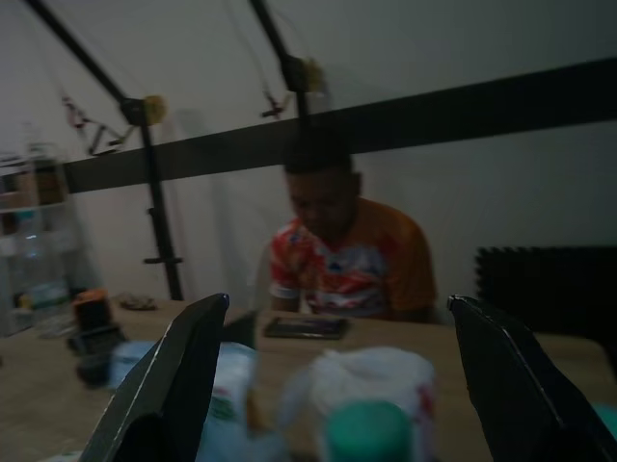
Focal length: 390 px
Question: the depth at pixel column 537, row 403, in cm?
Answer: about 7.0 cm

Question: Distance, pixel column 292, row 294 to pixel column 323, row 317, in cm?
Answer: about 17.6 cm

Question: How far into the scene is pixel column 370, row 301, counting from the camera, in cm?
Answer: about 92.6 cm

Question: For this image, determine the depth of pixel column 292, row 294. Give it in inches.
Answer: about 40.5 in

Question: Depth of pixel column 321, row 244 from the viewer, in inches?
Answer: about 37.2 in

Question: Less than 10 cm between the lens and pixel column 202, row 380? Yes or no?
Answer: yes

